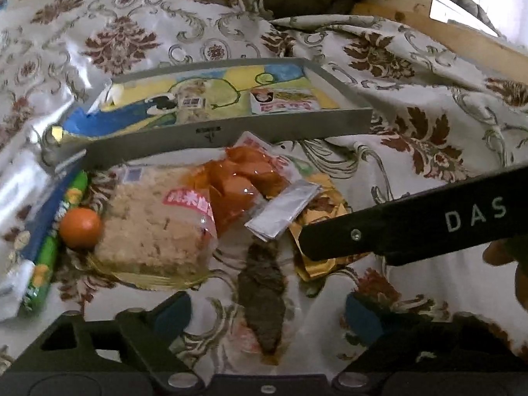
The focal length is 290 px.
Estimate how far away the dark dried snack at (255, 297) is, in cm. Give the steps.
Actual size ~ 2.8 cm
Edge pixels: (237, 297), (283, 297)
Size in the image = 283 - 237 = 46 px
Depth = focal length * actual size / size in the image = 290 * 2.8 / 46 = 17.7 cm
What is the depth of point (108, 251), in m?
0.173
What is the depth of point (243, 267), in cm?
18.8
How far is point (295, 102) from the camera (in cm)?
35.6
